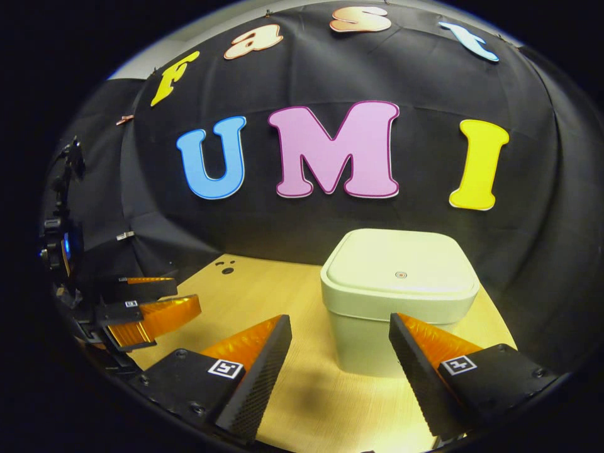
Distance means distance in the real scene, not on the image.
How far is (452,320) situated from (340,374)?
0.929 feet

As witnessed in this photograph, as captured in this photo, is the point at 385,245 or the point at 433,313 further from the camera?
the point at 385,245

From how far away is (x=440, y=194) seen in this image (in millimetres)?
435

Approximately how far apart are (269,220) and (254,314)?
343 mm

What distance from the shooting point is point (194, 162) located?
611mm

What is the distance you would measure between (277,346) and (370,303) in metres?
0.12

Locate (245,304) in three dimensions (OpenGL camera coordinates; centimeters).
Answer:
(-18.3, -26.9, -56.8)

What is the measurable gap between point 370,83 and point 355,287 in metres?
0.52

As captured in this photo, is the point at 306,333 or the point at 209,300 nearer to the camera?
the point at 306,333

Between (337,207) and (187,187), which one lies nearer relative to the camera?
(337,207)

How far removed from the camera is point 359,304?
19.2 cm

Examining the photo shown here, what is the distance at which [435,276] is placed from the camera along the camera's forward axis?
0.597ft

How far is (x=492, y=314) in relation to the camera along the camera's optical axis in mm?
313

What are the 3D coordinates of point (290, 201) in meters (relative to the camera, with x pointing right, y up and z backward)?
(-0.036, 0.086, -0.604)

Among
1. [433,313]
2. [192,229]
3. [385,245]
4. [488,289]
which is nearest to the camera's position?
[433,313]

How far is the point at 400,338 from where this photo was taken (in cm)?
10.1

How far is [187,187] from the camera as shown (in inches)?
27.26

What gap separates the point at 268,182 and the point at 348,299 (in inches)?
19.07

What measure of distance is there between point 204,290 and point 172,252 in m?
0.38

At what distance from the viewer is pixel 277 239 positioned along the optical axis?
727 mm

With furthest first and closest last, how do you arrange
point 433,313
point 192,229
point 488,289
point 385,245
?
point 192,229 > point 488,289 > point 385,245 > point 433,313

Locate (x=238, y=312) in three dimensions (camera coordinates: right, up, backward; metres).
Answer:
(-0.201, -0.283, -0.534)

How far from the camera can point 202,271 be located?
0.80 meters
